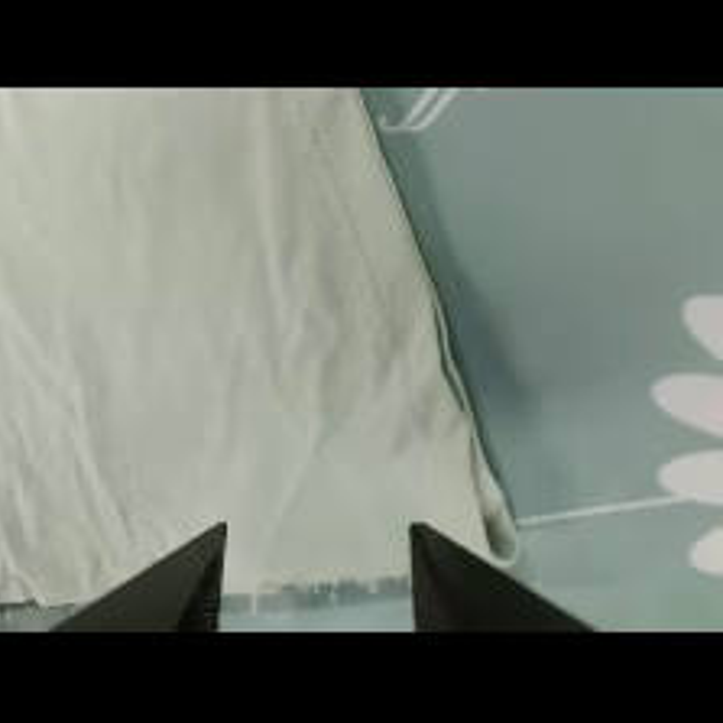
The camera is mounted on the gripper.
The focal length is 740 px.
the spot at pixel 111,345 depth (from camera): 31 cm
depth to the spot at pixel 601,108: 18 cm
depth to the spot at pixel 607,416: 20 cm
